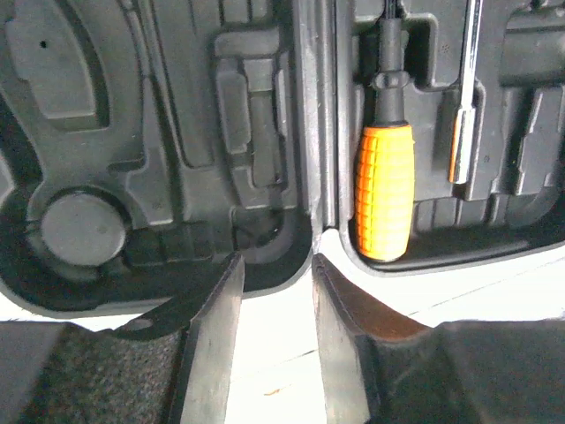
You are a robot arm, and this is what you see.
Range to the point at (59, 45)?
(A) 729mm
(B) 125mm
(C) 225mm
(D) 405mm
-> B
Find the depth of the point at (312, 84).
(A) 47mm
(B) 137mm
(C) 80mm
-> B
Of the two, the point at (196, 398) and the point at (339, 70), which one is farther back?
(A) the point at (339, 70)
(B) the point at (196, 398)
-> A
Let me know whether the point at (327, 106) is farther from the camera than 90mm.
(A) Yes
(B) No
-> A
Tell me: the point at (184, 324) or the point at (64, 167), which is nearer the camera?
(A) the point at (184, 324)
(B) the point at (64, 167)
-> A
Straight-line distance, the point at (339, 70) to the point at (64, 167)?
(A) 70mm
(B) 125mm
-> B
